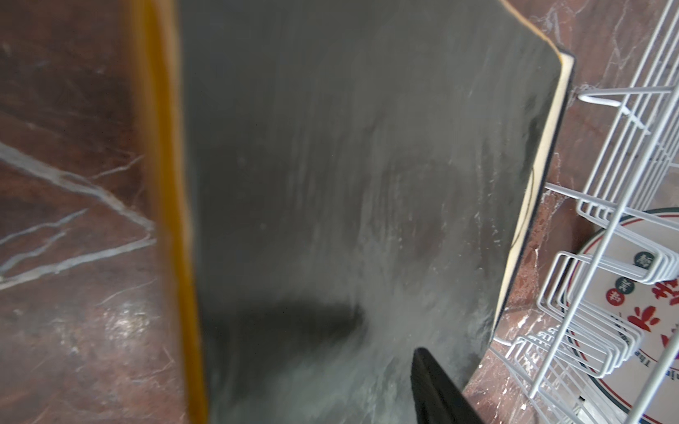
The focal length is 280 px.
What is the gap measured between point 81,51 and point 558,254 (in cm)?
42.8

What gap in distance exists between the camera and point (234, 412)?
6.8 centimetres

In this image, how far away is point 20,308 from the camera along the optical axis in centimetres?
9.8

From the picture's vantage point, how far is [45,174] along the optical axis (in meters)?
0.090

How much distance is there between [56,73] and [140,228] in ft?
0.170

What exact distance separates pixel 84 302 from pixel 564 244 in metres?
0.430

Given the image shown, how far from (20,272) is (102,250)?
2.3 centimetres

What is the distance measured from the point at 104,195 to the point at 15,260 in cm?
3.2

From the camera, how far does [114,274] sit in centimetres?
10.8

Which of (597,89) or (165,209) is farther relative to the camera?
(597,89)

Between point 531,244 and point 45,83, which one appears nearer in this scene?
point 45,83

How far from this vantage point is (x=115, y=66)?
0.089 m

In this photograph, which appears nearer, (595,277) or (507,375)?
(595,277)

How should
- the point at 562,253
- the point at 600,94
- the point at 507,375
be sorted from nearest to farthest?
the point at 600,94
the point at 562,253
the point at 507,375

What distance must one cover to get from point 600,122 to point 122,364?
413 mm

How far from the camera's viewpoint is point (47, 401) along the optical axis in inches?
4.41

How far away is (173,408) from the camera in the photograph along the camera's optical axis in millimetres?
141

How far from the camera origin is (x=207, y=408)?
0.394 ft

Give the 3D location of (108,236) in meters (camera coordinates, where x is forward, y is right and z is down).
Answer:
(0.104, -0.086, 0.008)

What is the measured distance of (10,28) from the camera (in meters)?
0.077

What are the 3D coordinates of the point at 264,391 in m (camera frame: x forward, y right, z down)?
(0.130, -0.035, 0.077)

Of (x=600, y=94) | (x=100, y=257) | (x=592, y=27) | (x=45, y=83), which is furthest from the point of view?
(x=600, y=94)

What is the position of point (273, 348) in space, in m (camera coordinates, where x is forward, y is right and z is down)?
(0.128, -0.030, 0.058)
